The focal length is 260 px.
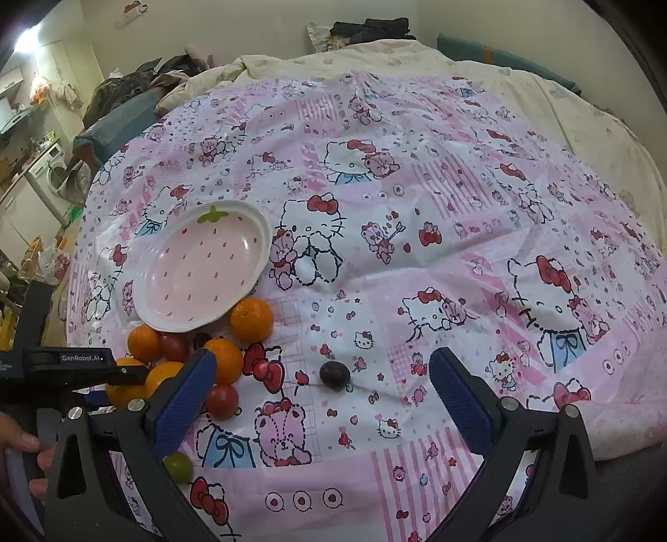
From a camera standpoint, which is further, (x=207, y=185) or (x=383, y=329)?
(x=207, y=185)

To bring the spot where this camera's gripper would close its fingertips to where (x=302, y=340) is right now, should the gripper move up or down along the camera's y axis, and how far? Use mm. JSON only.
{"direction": "down", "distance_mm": 21}

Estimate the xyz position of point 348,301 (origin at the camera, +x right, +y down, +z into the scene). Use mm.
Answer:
(25, 23, 253)

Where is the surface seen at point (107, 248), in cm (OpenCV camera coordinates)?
(-36.6, -4.9, 32.1)

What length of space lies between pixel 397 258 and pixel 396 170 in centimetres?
14.4

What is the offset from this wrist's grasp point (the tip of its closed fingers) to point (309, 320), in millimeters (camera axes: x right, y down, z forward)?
(-15, 4, 113)

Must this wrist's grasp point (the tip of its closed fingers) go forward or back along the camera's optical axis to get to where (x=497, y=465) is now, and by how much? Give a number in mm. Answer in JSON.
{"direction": "back", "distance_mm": 90}

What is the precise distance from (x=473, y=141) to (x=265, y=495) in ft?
1.916

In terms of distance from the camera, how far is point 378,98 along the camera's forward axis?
50.4cm

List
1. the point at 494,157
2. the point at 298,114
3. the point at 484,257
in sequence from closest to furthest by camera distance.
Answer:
the point at 484,257, the point at 494,157, the point at 298,114

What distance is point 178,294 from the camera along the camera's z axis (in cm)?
28.5

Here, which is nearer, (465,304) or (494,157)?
(465,304)

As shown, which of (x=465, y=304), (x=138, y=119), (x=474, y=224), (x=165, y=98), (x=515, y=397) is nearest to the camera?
(x=515, y=397)

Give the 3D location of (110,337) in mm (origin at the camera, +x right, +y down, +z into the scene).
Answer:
(-278, 78, 245)

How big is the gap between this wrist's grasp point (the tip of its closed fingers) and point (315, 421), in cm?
9.5

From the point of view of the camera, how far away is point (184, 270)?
306mm

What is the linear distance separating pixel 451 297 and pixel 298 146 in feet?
1.211

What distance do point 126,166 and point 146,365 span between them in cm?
46.7

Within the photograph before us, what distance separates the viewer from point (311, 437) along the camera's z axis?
0.566ft

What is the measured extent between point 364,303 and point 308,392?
0.100 m

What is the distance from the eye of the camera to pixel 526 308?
0.192 m

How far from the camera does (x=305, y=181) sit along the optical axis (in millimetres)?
362

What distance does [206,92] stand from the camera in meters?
0.605

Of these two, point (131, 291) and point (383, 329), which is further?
point (131, 291)

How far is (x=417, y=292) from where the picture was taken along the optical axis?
24.4 centimetres

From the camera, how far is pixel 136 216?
0.365 metres

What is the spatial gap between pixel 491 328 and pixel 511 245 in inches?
4.35
